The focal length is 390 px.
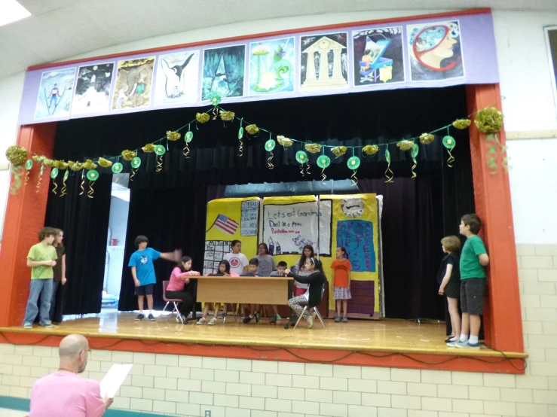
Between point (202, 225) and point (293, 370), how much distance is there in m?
5.69

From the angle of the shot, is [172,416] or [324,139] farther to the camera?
[324,139]

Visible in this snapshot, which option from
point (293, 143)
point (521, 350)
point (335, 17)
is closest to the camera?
point (521, 350)

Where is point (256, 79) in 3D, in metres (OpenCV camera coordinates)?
(-0.27, -1.58, 4.78)

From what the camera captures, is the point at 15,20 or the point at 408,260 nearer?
the point at 15,20

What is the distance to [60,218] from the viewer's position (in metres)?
6.17

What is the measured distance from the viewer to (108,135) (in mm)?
6219

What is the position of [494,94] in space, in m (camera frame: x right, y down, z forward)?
(2.31, -1.22, 4.18)

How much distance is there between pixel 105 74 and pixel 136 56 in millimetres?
504

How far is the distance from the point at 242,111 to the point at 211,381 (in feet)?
11.6

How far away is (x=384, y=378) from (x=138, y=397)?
2.65 meters

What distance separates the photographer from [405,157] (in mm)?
5574

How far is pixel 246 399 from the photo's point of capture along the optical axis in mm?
4000

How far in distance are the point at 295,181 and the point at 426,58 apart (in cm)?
450

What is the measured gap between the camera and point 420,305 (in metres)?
7.42

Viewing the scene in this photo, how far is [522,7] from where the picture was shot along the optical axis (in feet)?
14.1

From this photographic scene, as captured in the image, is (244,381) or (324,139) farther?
(324,139)

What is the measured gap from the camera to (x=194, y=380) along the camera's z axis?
4.19 metres

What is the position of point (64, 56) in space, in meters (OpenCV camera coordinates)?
(-3.07, -2.19, 5.59)

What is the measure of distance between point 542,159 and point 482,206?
2.49ft

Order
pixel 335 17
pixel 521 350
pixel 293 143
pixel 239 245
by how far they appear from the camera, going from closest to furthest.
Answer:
1. pixel 521 350
2. pixel 335 17
3. pixel 293 143
4. pixel 239 245

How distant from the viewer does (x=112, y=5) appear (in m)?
4.77

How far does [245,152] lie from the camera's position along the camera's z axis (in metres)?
6.20
